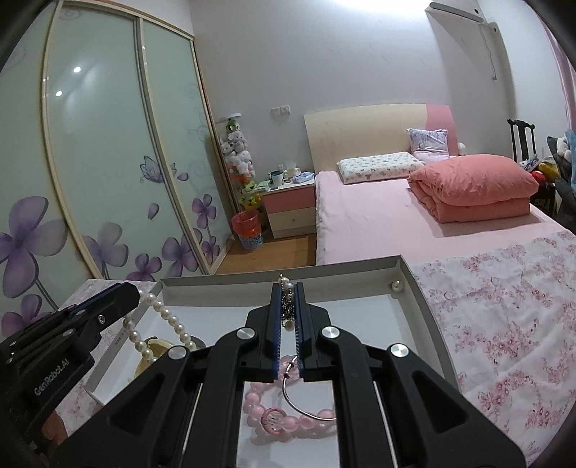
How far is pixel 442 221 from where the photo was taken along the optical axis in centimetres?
85.2

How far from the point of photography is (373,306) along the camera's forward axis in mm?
210

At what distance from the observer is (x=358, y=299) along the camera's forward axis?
0.738ft

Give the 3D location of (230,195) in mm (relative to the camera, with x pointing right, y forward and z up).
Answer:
(-581, 2183, 390)

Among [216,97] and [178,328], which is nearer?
[178,328]

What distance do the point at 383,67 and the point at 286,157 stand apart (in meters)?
1.319

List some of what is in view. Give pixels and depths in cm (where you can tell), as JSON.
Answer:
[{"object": "loose pearl earring", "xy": [397, 285], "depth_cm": 21.5}, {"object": "strand", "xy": [169, 319]}, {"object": "pink bead bracelet", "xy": [284, 418]}, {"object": "thin wire hoop", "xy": [306, 407]}]

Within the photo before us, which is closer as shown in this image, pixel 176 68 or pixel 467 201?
pixel 467 201

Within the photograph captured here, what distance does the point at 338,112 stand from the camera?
170.7cm

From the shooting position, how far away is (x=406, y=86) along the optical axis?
1505 millimetres

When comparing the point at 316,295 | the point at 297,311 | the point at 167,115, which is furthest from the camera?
the point at 167,115

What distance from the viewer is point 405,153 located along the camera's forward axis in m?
1.643

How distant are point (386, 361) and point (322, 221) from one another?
1098 mm

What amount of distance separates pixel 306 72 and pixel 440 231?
5.643 ft

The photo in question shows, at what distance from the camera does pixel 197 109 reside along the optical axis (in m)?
1.679

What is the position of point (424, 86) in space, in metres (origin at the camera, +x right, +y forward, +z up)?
(1.294, 1.463, 1.393)

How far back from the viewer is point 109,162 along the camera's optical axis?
84.0 centimetres

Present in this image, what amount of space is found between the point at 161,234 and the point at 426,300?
140.9 centimetres
